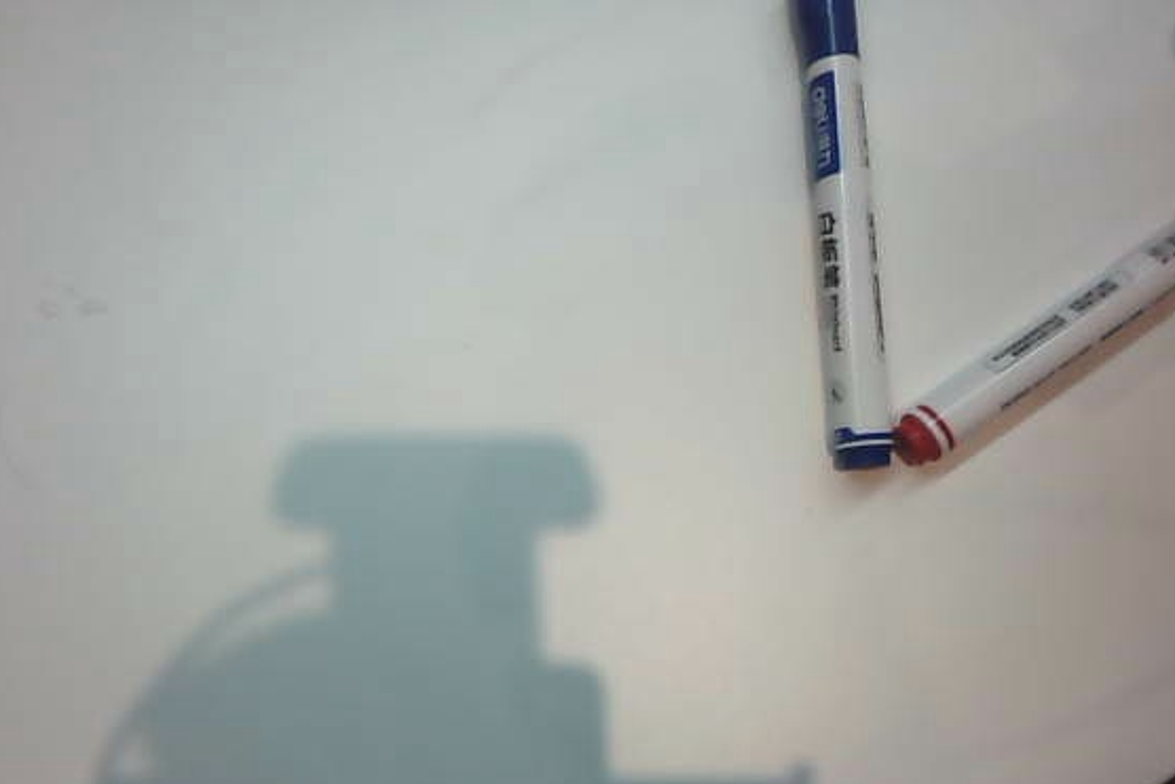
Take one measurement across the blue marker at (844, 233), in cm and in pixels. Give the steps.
Actual size ≈ 1.6 cm
Edges: (814, 236), (875, 231)
Size in the image = √((875 − 814)² + (236 − 231)²) = 61 px
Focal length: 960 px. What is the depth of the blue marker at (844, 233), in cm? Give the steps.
Depth = focal length × actual size / size in the image = 960 × 1.6 / 61 = 25.2 cm
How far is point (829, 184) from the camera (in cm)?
26.6
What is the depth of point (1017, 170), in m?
0.274
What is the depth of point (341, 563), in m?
0.274
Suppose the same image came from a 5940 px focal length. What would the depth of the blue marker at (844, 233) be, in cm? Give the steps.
Depth = focal length × actual size / size in the image = 5940 × 1.6 / 61 = 155.8 cm
